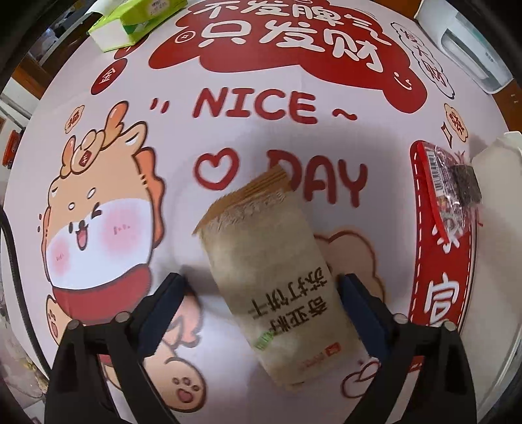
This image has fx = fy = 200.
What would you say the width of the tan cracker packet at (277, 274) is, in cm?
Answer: 5.8
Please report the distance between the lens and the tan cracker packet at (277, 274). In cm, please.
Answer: 10.0
